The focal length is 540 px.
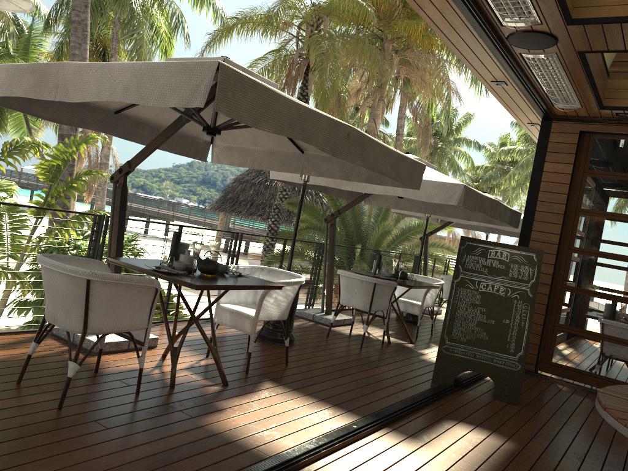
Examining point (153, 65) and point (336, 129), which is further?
point (336, 129)

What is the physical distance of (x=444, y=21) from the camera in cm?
421

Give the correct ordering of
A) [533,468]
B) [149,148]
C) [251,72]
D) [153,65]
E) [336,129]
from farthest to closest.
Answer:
1. [149,148]
2. [251,72]
3. [533,468]
4. [336,129]
5. [153,65]

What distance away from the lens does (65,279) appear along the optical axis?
9.80 feet

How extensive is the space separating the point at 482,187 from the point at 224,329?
52551 mm

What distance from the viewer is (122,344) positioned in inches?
166

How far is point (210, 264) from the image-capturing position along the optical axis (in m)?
3.84

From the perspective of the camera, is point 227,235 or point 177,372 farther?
point 227,235

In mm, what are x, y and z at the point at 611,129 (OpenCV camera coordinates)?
(3300, -1067, 6040)

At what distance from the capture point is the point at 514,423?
4248 mm

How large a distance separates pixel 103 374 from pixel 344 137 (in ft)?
7.36

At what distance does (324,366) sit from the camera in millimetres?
4888

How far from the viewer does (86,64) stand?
9.40 ft

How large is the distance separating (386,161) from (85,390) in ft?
7.93

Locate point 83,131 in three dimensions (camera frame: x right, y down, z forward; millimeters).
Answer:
(-10718, -4355, 25309)

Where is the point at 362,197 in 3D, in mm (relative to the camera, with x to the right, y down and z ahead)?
(627, -356, 7080)

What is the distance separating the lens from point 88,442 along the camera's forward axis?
2661 millimetres

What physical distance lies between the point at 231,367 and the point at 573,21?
3614 millimetres

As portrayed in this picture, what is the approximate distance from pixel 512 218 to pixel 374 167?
377cm

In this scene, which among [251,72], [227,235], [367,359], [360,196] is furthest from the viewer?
[227,235]

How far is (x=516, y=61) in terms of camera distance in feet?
15.7

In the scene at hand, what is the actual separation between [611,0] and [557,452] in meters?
3.13

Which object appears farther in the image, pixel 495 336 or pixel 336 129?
pixel 495 336
